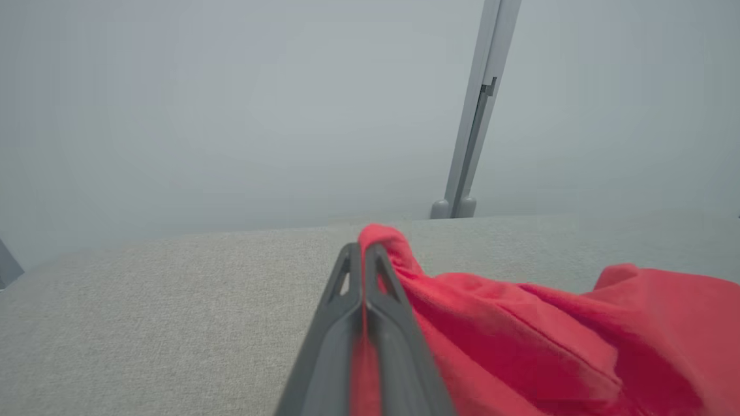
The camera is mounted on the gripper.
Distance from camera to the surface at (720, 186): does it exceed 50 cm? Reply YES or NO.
YES
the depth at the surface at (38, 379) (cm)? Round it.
22 cm
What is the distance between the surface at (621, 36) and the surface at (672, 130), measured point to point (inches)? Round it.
12 in
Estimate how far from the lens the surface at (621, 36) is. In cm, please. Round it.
62 cm
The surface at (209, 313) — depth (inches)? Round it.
11 in
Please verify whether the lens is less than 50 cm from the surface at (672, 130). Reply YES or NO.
NO
